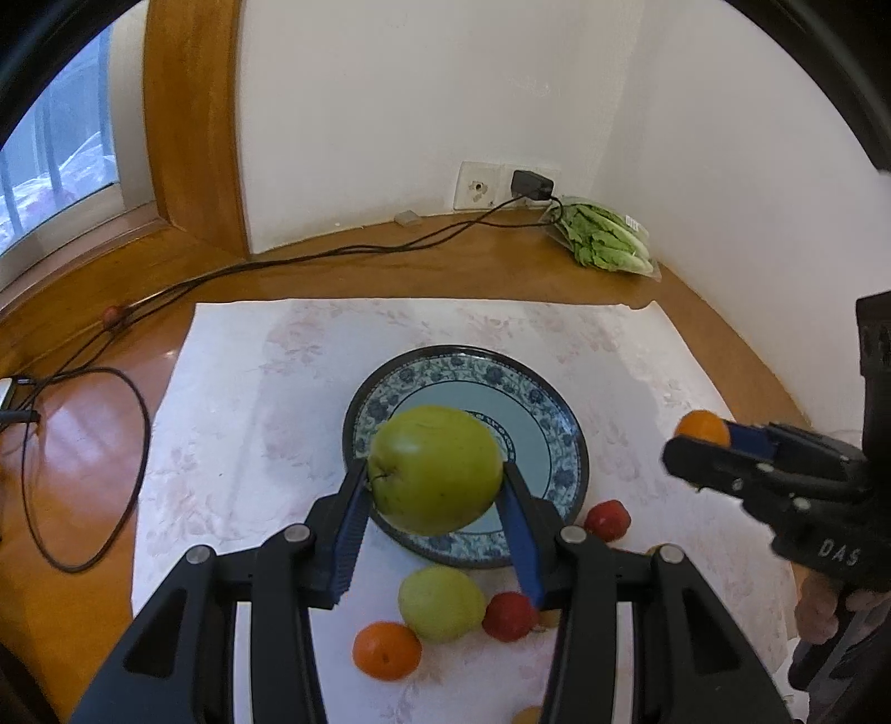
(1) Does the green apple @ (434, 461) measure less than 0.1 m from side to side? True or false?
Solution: True.
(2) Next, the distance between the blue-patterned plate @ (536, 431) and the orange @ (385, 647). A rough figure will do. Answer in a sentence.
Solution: The Euclidean distance from the blue-patterned plate @ (536, 431) to the orange @ (385, 647) measures 0.19 m.
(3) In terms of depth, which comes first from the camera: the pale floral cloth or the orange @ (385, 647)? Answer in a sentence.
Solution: Depth-wise, of the pale floral cloth and the orange @ (385, 647), the nearer is the orange.
